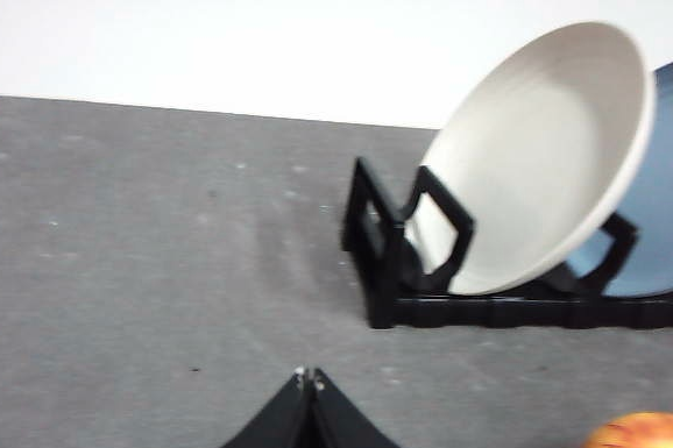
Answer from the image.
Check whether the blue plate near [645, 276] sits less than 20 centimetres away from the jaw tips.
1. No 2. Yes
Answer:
1. No
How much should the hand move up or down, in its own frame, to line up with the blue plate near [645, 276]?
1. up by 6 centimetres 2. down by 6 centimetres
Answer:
2. down by 6 centimetres
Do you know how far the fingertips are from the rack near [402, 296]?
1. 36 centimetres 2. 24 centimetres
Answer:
2. 24 centimetres
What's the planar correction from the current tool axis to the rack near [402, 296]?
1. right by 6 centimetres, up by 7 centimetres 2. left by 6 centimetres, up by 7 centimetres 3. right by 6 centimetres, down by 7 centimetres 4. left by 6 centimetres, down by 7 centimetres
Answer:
3. right by 6 centimetres, down by 7 centimetres
